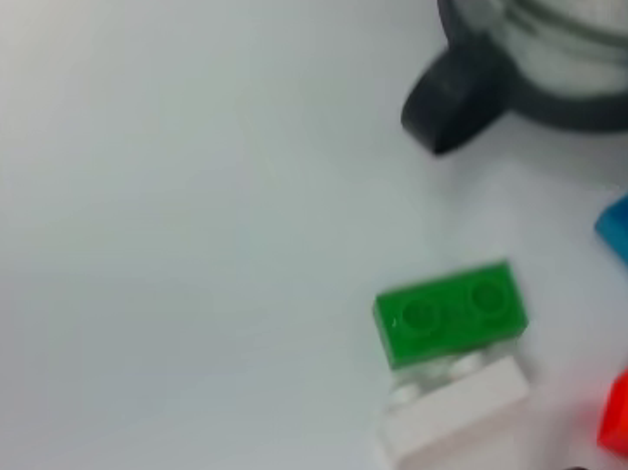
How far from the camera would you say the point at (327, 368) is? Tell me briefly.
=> 24.3 centimetres or so.
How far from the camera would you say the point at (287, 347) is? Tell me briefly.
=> 24.4 centimetres or so.
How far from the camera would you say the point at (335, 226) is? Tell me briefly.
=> 25.6 centimetres or so.
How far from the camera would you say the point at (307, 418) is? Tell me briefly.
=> 23.8 centimetres or so.
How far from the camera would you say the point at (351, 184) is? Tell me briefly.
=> 26.0 centimetres or so.
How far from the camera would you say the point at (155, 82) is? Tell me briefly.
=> 26.9 centimetres or so.
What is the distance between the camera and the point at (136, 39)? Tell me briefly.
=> About 27.3 centimetres from the camera.
